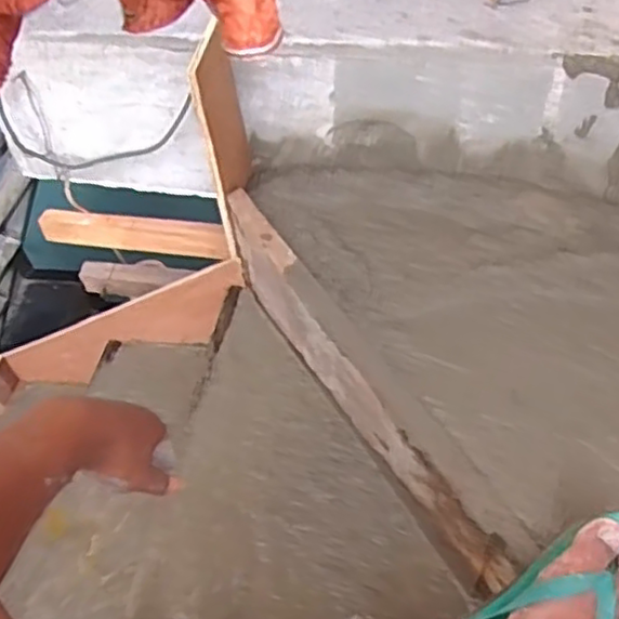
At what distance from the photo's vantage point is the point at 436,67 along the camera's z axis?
3.135 feet

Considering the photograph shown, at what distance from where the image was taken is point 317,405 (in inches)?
41.92

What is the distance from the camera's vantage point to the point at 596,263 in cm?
94.5

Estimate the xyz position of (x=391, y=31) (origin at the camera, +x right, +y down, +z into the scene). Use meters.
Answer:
(0.104, -0.355, 0.940)

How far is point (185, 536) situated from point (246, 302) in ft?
1.22

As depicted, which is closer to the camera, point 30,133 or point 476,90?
point 476,90

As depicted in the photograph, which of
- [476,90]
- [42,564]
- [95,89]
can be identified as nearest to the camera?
[476,90]

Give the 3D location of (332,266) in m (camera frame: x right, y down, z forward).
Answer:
(0.030, -0.056, 0.960)

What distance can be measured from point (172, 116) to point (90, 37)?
156 mm

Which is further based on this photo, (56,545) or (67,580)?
(56,545)

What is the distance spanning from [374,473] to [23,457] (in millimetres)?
572

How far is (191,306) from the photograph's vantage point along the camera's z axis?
3.969 feet

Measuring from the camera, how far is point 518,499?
2.401 ft

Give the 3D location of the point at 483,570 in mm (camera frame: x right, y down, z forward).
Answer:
(182, 274, 789)

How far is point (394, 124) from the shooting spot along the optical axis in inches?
40.51

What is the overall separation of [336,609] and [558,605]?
1.097 feet

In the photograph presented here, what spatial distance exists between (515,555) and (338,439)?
1.044 feet

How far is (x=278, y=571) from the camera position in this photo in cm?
88.6

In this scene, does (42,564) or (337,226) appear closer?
(337,226)

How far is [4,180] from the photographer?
1.74 meters

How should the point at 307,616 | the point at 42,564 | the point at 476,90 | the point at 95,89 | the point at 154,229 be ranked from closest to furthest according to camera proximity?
1. the point at 307,616
2. the point at 476,90
3. the point at 95,89
4. the point at 42,564
5. the point at 154,229

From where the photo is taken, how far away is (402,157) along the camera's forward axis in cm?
106.0

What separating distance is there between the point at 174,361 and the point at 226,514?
0.42 metres
